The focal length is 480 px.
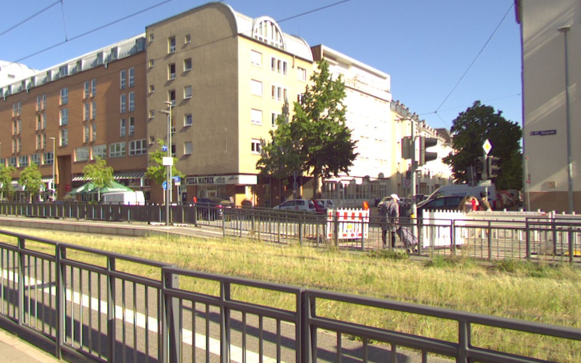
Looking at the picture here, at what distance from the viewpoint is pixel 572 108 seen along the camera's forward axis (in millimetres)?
21921

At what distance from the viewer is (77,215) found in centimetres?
2295

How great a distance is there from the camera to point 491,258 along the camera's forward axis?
11871 mm

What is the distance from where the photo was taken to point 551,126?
22.3m

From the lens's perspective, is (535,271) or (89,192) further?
(89,192)

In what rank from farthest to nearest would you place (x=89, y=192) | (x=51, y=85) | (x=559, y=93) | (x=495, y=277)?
(x=51, y=85)
(x=89, y=192)
(x=559, y=93)
(x=495, y=277)

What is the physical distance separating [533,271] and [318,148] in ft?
110

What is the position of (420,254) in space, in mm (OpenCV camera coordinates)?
(2928, 1637, 11463)

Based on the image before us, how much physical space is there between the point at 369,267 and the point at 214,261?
342 cm

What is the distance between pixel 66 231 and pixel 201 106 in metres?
27.4

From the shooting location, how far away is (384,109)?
7275 cm

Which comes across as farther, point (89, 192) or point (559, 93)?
point (89, 192)

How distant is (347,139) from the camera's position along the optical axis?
46.0 metres

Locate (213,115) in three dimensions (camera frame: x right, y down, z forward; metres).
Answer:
(-7.35, -6.02, 44.42)

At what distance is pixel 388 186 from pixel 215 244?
61.9 meters

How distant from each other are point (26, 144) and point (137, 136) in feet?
88.7

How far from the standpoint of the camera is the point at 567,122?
22.0 m

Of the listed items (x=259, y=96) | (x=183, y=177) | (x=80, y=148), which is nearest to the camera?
(x=183, y=177)

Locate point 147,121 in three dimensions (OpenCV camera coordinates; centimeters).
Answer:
(-1551, -629, 4982)

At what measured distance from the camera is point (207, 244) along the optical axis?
13995 millimetres

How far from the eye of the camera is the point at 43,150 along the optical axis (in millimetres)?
63943

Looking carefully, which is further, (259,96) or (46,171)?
(46,171)

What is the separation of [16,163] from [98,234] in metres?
61.4
